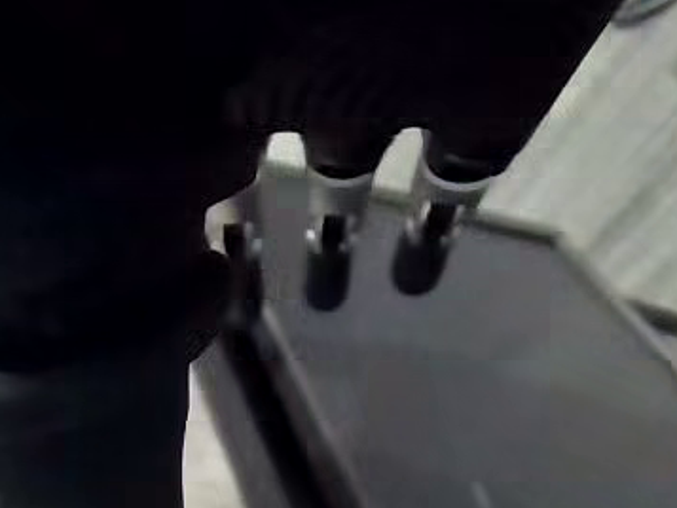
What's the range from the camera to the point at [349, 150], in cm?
11.9
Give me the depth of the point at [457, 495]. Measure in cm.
21.6
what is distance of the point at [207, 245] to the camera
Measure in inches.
2.9
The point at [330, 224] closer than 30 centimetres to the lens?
yes
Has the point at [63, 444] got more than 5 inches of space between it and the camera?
no
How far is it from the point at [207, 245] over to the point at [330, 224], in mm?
97
